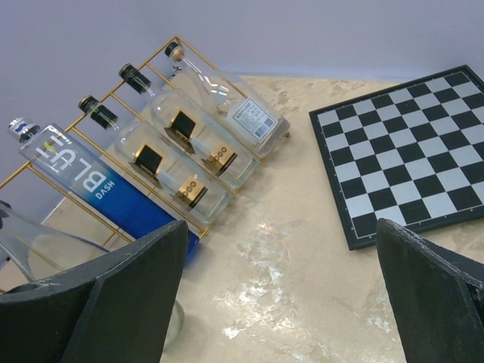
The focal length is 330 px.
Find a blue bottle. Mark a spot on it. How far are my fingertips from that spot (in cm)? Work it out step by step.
Where the fingertips would meet: pixel (278, 244), depth ≈ 14.8 cm
Blue bottle: pixel (55, 153), depth ≈ 45.6 cm
Ahead = object depth - fingertip depth = 45.6 - 14.8 = 30.8 cm
Right of the fingertips ≈ -31.8 cm
Down from the fingertips ≈ -7.3 cm
Straight-line distance = sqrt(ahead^2 + right^2 + down^2) = sqrt(30.8^2 + (-31.8)^2 + (-7.3)^2) = 44.9 cm
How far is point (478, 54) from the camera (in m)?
0.602
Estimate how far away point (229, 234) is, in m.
0.563
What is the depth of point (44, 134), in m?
0.452
